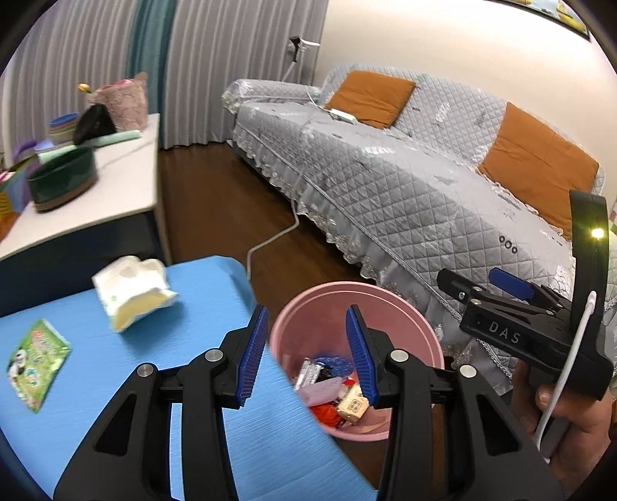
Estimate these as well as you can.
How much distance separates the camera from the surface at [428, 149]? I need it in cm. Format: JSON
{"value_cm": 88.0}
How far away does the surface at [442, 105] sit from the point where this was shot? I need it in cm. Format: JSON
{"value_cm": 90.7}
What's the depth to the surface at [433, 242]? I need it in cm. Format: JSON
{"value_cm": 49.4}
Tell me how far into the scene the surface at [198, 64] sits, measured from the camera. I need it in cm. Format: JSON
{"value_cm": 130.9}
